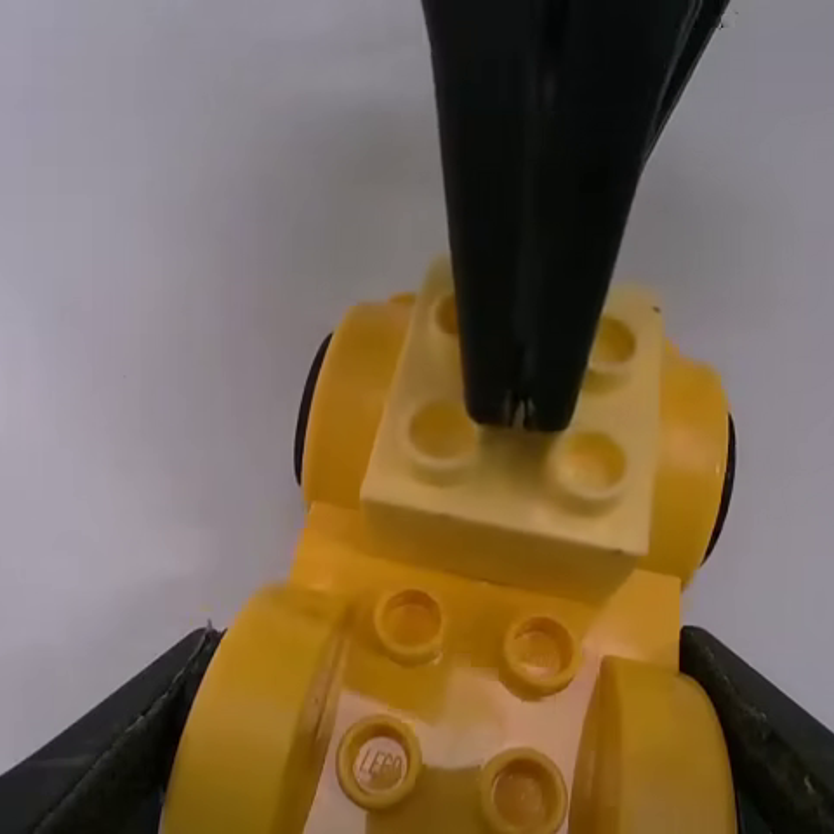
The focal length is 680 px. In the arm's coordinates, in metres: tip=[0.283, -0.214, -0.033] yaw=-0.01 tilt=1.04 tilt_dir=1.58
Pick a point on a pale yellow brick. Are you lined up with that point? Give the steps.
Pale yellow brick: at (515, 485)
Spot straight below the gripper: (433, 669)
Error right in the picture: about 0.009 m
Error up in the picture: about 0.010 m
Picture right, in the arm's axes = (cos(yaw), sin(yaw)) = (cos(-0.01), sin(-0.01)) = (1.000, -0.010)
Picture up, in the arm's axes = (-sin(yaw), cos(yaw)) = (0.010, 1.000)
Move = error right * picture right + error up * picture up = 0.009 * (1.000, -0.010) + 0.010 * (0.010, 1.000) = (0.009, 0.010) m
Target = tip + move = (0.283, -0.214) + (0.009, 0.010) = (0.292, -0.204) m
Distance to move = sqrt(0.009^2 + 0.010^2) = 0.013 m
Lined up (within 0.02 m)? 0.013 < 0.02, so yes
